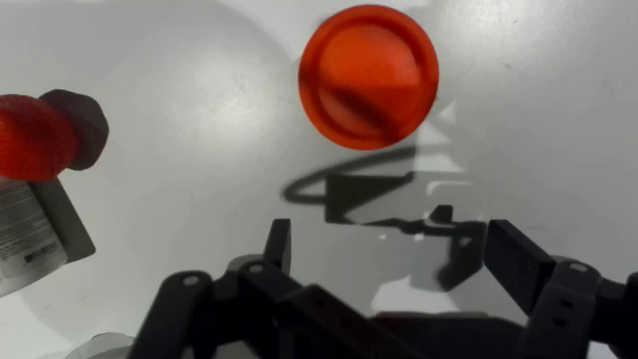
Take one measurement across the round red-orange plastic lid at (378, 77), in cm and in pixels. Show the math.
Actual span ≈ 5.1 cm
Edges: (297, 77), (438, 77)
Span in the image = 438 - 297 = 141 px
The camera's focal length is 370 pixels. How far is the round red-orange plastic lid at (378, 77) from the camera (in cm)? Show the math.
Depth = focal length * actual span / span in the image = 370 * 5.1 / 141 = 13.4 cm
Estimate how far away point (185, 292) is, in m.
0.102
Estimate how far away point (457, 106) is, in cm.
18.3
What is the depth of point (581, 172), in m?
0.186
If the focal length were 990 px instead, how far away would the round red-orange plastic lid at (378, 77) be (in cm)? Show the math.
Depth = focal length * actual span / span in the image = 990 * 5.1 / 141 = 35.8 cm
